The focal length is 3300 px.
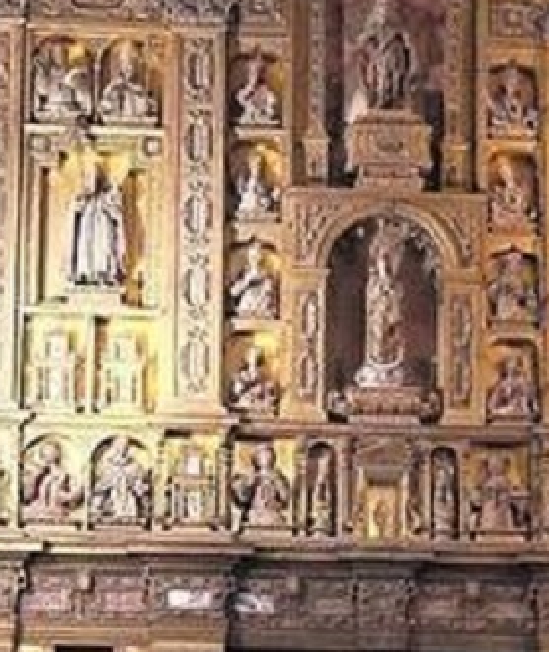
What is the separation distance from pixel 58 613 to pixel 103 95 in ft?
10.3

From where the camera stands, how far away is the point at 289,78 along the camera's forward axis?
65.2 feet

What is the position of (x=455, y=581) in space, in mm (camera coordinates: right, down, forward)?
(1055, 1493, 19247)

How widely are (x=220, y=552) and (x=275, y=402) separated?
1.07 metres

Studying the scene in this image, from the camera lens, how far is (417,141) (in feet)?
64.9

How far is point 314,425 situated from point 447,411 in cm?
79

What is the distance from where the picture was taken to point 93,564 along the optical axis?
62.6ft

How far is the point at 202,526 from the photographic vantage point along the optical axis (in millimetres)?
19095

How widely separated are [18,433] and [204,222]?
167cm

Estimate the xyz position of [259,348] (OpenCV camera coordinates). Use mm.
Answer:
(-88, 135, 19575)

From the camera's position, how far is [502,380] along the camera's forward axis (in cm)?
1959

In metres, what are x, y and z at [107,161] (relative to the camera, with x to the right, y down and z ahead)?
(-1.00, -0.99, 19.77)

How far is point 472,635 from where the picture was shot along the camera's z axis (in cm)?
1919

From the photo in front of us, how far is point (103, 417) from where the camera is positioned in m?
19.3

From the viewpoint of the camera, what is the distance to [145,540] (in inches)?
746

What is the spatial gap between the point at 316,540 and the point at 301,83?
282 centimetres

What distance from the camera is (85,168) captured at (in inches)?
775

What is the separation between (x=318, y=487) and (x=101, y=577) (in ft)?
4.50
